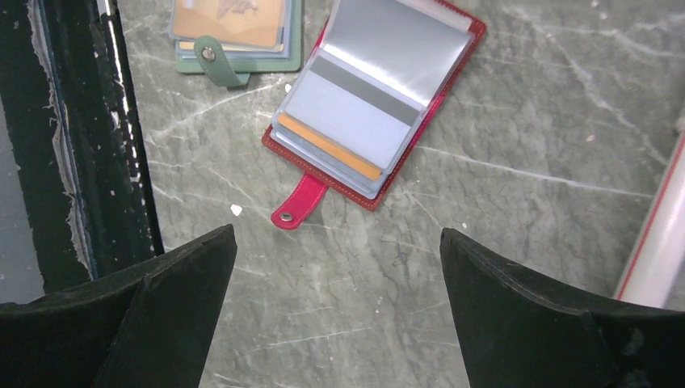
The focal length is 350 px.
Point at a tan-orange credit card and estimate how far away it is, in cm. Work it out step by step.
Position in the image: (286, 120)
Edge pixels: (278, 116), (379, 176)
Apparent size = √((379 − 278)² + (176 − 116)²) = 117 px
Real size ≈ 8.6 cm
Distance = focal length × real size ÷ apparent size = 350 × 8.6 ÷ 117 = 25.7 cm
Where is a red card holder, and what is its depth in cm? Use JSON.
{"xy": [300, 204], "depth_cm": 26.9}
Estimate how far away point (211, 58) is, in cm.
25.2
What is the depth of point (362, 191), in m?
0.26
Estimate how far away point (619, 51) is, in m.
0.24
